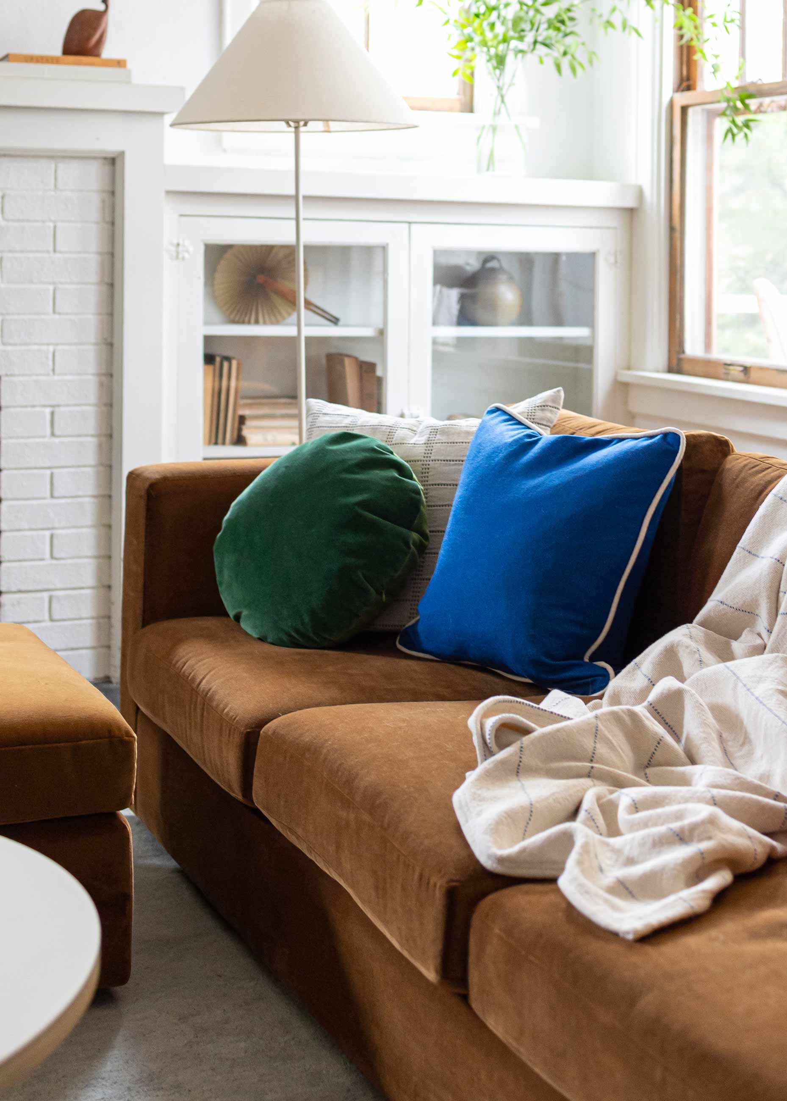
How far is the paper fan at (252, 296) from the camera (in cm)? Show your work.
Opposite edges: (212, 284), (295, 284)
Physical size: about 23.2 cm
Size in pixels = 295 - 212 = 83 px
Focal length: about 1210 px
Distance from the camera = focal length * physical size / size in pixels = 1210 * 23.2 / 83 = 338.2 cm
